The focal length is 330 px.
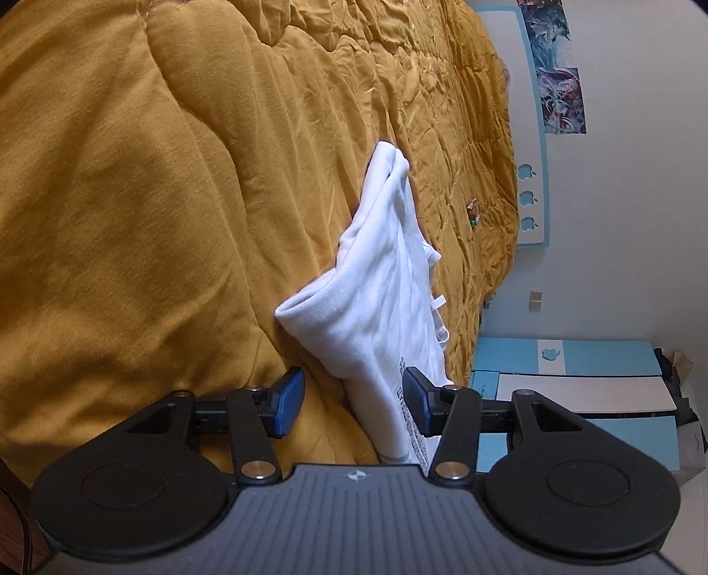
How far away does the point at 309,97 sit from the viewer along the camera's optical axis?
6.99 inches

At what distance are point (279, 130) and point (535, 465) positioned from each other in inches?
6.14

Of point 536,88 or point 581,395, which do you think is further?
point 581,395

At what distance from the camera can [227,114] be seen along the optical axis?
96 mm

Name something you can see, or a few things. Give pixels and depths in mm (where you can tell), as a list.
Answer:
- half-folded white shirt (381, 283)
- yellow quilt (133, 199): 70 mm

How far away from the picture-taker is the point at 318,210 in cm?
18.1

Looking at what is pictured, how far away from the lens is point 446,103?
2.825 ft

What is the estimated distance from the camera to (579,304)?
2.034 metres

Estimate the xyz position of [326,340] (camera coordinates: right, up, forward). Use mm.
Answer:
(-12, -19, 140)

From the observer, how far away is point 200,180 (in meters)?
0.087

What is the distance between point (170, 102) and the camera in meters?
0.074

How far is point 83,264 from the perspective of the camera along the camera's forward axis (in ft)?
0.209

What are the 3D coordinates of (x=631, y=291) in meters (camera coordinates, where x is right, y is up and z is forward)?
(1.989, 0.037, 1.789)

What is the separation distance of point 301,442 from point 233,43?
16.3 cm

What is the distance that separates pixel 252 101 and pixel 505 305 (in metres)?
2.489

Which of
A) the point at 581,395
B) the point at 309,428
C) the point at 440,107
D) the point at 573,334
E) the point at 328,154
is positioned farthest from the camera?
the point at 573,334

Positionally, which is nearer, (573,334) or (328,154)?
(328,154)

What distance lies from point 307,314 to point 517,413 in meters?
0.087
